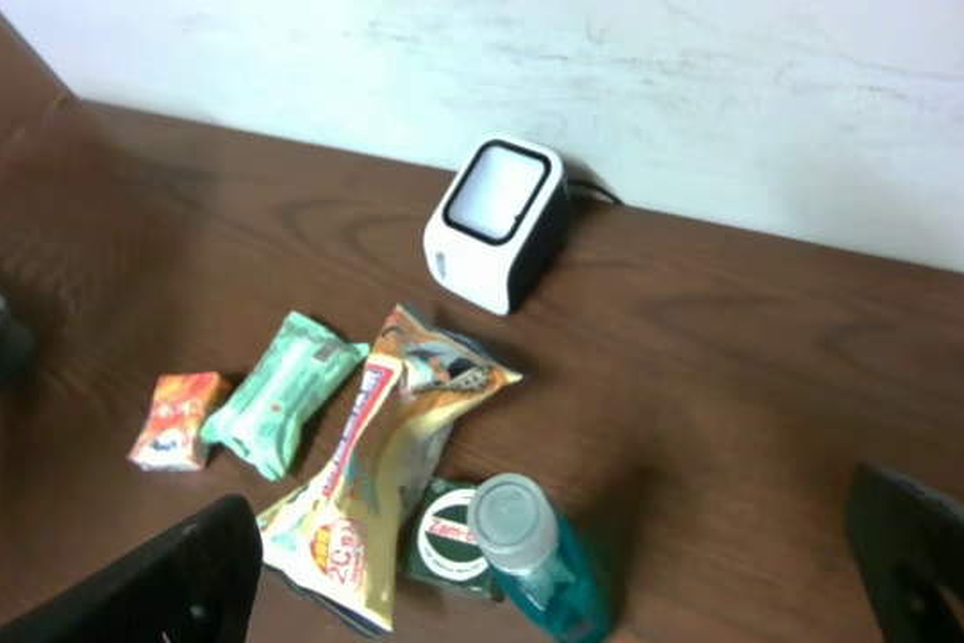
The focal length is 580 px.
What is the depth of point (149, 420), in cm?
45.2
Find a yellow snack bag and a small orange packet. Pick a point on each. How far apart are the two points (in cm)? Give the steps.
Yellow snack bag: pixel (331, 526), depth ~ 32.3 cm
Small orange packet: pixel (168, 449), depth ~ 42.9 cm
Gap across the image ~ 16.0 cm
Depth gap = 42.9 - 32.3 = 10.6 cm
Total distance = sqrt(gap across the image**2 + depth gap**2) = sqrt(16.0**2 + 10.6**2) = 19.2 cm
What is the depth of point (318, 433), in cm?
44.7
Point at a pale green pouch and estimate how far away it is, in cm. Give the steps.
Location: (311, 358)
Edges: (241, 455), (326, 330)
Size in pixels = sqrt((326 - 241)**2 + (455 - 330)**2) = 151 px
True size ~ 11.5 cm
Depth = focal length * true size / size in pixels = 580 * 11.5 / 151 = 44.2 cm
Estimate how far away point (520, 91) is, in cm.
48.2
